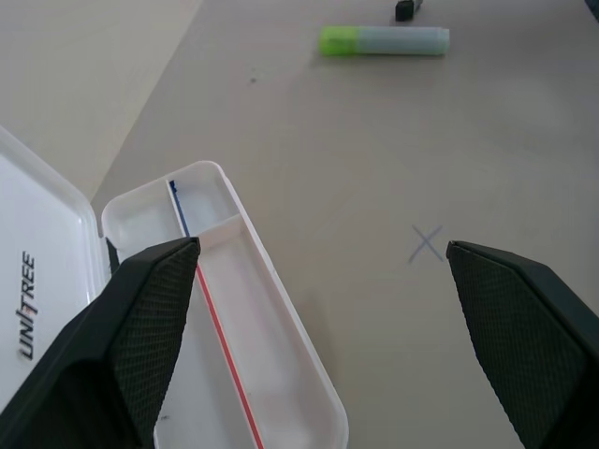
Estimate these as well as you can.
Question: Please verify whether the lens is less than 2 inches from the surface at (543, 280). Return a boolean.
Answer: false

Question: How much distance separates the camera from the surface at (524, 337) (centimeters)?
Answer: 6.8 centimeters

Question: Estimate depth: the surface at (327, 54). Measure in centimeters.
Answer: 34.1 centimeters

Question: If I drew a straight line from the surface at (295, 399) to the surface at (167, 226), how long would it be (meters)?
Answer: 0.144 meters

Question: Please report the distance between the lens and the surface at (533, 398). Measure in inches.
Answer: 2.6 inches

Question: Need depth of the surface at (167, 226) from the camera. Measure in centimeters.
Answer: 25.0 centimeters

